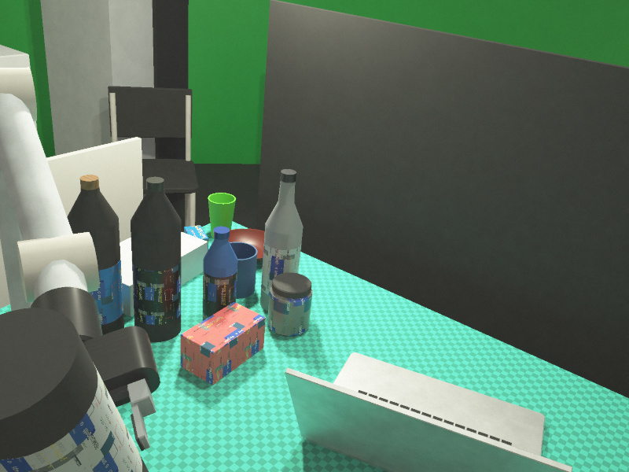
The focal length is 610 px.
Which is farther away in this picture, the cup at x=221, y=210 or the box at x=222, y=342? Reply in plain English.

The cup, it's more distant.

Which of pixel x=316, y=279 and the bottle at x=218, y=274 is the camera farther from? Reply in plain English.

pixel x=316, y=279

In terms of depth, which comes first from the camera: pixel x=200, y=241 or pixel x=460, y=411? Reply in plain English.

It looks like pixel x=460, y=411 is nearer.

Any idea how far the bottle at x=218, y=274 is from the box at x=222, y=342? Reply in plain English.

Close to 0.5 feet.

Along the viewing direction, how far away is pixel x=208, y=230? Reply in plain English.

5.2 feet or so.

Given pixel x=502, y=423 and pixel x=345, y=246, return the one farther from the camera. Reply in plain English.

Pixel x=345, y=246 sits farther back.

For this image, determine the depth of pixel x=476, y=425. Reply in plain English.

It's roughly 3.4 feet from the lens.

